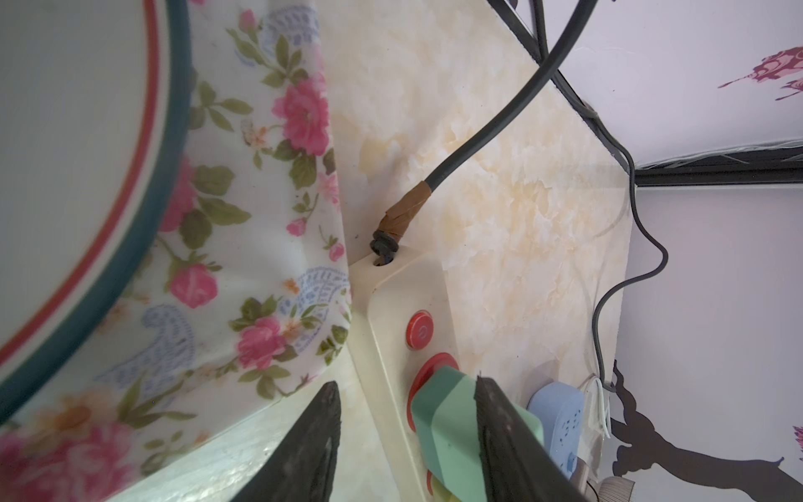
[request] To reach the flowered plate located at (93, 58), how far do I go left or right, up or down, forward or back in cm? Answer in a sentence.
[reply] Relative to the gripper's fingertips, the flowered plate located at (93, 58) is positioned 7.0 cm to the left, 9.4 cm up and 1.1 cm forward.
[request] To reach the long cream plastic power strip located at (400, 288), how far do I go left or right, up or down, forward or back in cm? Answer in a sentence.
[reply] Relative to the gripper's fingertips, the long cream plastic power strip located at (400, 288) is positioned 0.2 cm to the left, 1.8 cm up and 3.5 cm forward.
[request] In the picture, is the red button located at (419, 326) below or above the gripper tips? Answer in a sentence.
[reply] In the picture, the red button located at (419, 326) is above the gripper tips.
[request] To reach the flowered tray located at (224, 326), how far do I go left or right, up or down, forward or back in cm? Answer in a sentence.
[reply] Relative to the gripper's fingertips, the flowered tray located at (224, 326) is positioned 6.3 cm to the left, 1.9 cm up and 1.3 cm forward.
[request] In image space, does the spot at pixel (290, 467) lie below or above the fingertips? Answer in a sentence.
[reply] The spot at pixel (290, 467) appears below the fingertips in the picture.
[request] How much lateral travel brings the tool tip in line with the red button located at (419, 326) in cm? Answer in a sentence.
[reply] For the fingers to line up with the red button located at (419, 326), the hand should shift 0.7 cm to the right.
